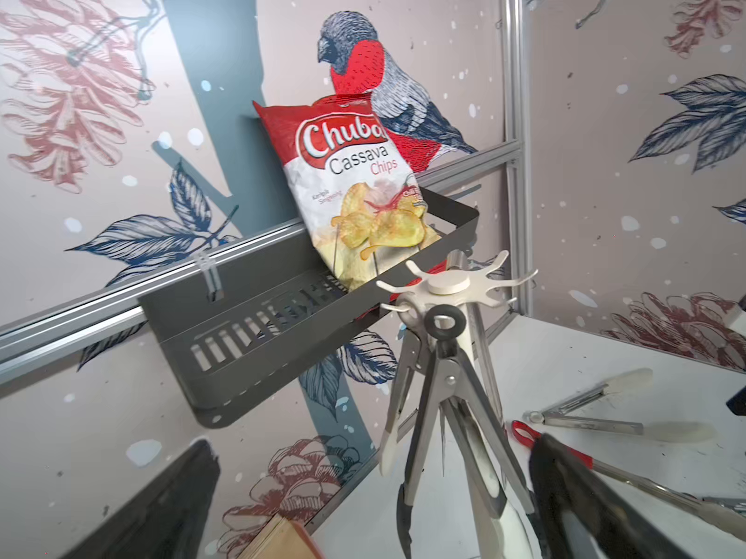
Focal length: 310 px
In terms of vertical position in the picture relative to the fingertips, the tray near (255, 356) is further up.
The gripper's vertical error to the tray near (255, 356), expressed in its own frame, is 7.7 cm down.
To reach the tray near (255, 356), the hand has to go left.
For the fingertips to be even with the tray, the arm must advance 13.0 cm.
